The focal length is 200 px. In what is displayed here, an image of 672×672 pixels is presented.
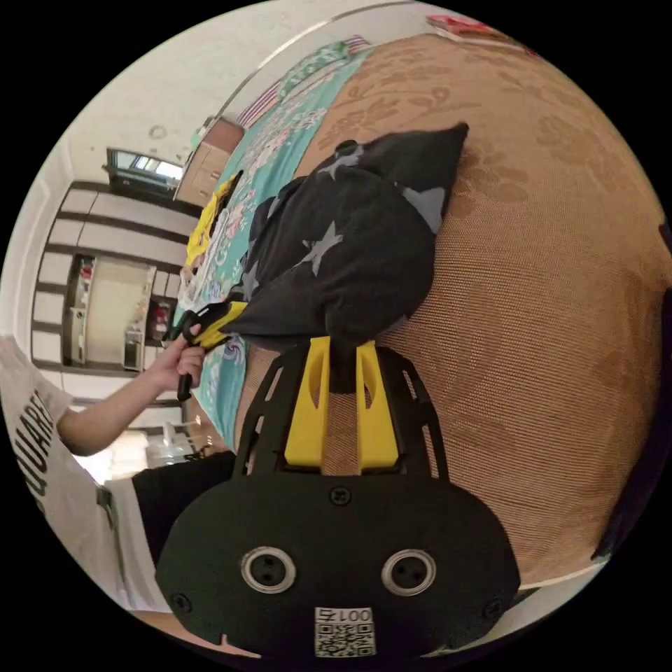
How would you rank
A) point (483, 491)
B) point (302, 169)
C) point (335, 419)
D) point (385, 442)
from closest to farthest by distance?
point (385, 442) < point (483, 491) < point (335, 419) < point (302, 169)

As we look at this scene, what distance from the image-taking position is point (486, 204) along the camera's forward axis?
129mm

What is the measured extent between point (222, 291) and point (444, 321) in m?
0.508

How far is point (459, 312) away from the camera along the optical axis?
5.84 inches

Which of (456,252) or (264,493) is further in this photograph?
(456,252)

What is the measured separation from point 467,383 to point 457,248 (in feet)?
0.397

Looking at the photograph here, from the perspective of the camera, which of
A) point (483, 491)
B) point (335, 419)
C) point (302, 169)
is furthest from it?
point (302, 169)

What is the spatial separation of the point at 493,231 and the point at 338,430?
24.6 centimetres

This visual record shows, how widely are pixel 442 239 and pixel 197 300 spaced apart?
0.772 meters

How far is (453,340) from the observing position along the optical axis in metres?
0.150

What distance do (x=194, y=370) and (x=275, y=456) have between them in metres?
0.277

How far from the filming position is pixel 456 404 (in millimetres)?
141

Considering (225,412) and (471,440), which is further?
(225,412)

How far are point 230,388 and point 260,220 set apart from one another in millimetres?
308

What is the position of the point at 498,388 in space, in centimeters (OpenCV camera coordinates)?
(12.7, 3.6, 12.3)

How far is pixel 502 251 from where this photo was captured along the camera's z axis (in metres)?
0.125

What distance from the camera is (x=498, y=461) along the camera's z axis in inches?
4.35

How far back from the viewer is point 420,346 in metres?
0.166

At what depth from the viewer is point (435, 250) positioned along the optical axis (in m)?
0.159

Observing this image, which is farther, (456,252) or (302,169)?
(302,169)

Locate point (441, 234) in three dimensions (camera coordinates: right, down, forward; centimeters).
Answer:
(9.9, -10.5, 15.9)

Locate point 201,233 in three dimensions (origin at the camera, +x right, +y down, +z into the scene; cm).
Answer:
(-70.0, -55.9, 77.3)

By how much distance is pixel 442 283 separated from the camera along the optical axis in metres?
0.158
